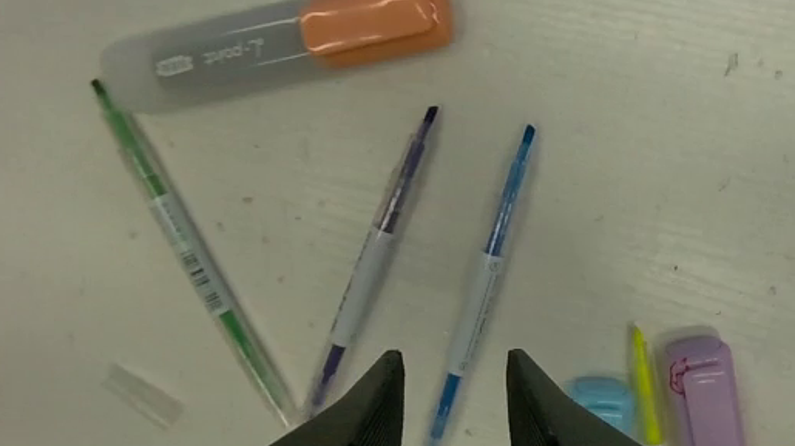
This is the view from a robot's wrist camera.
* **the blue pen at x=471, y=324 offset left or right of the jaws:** Right by 0.2in
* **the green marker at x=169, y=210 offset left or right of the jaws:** Left by 4.2in
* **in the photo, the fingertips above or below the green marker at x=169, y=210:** Below
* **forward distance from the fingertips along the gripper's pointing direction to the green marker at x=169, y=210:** 3.1in
